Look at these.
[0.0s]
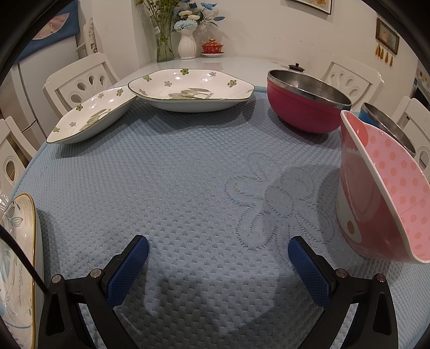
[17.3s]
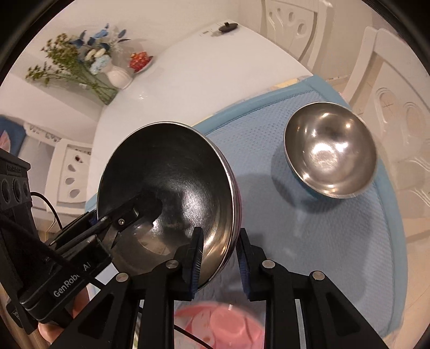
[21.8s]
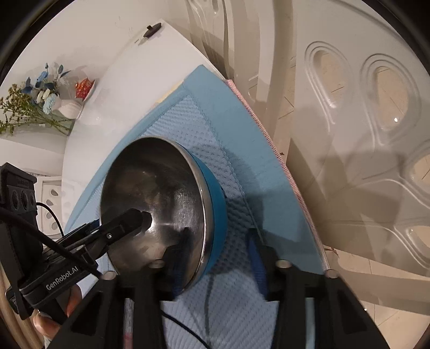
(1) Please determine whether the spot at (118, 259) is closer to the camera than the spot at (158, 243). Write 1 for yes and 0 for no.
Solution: 1
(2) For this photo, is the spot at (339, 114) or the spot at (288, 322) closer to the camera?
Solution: The spot at (288, 322).
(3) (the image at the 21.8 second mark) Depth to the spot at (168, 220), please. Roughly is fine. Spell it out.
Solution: One hundred thirty-five millimetres.
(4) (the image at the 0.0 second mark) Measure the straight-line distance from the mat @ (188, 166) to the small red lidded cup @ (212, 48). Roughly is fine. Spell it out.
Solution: Seven hundred twenty-nine millimetres.
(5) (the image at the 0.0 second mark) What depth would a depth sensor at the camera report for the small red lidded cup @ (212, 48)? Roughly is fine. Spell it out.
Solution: Five hundred thirty-eight millimetres.
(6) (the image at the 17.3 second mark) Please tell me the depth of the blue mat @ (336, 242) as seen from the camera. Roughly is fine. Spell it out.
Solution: One hundred forty-four millimetres.
